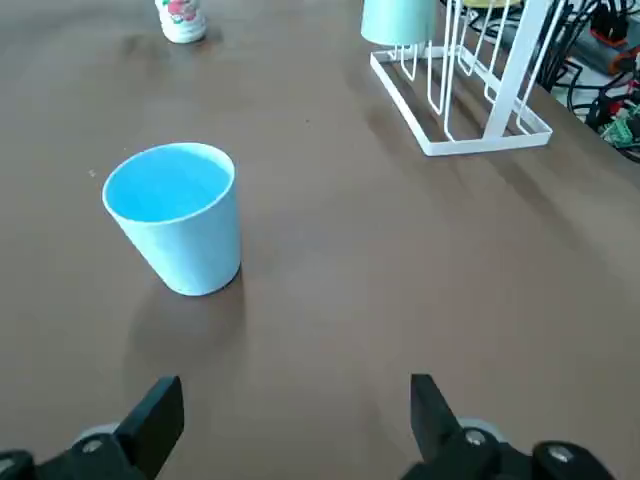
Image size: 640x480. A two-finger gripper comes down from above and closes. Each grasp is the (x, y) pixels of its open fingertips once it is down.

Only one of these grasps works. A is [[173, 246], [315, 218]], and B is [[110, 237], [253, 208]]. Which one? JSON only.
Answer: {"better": "B", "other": "finger_hits_object"}

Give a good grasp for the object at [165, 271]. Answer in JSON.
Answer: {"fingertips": [[111, 239], [250, 194]]}

